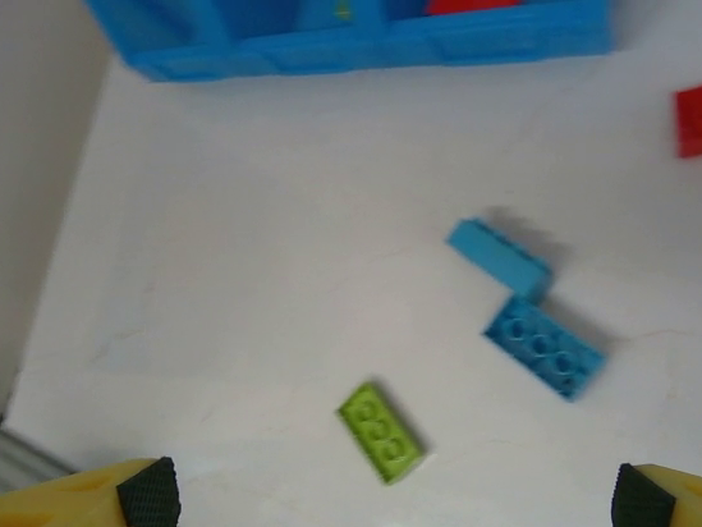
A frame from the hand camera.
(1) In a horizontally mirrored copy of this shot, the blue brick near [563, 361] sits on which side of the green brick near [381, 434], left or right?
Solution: Left
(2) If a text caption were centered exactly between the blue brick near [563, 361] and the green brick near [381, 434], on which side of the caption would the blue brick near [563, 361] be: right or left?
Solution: Right
